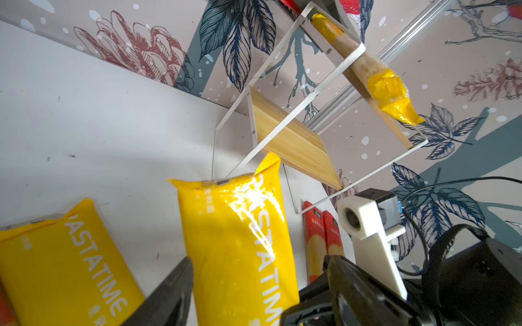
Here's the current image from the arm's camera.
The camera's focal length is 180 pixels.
**Question:** Measured horizontally, which is nearer the left border of the photo: the yellow wrapper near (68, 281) or the top yellow packet near (238, 246)?
A. the top yellow packet
B. the yellow wrapper
**Answer:** B. the yellow wrapper

**Question:** To make more packing room between the gripper and the yellow wrapper, which direction should the yellow wrapper be pushed, as seen from the camera, left or right?
A. left
B. right
**Answer:** A. left

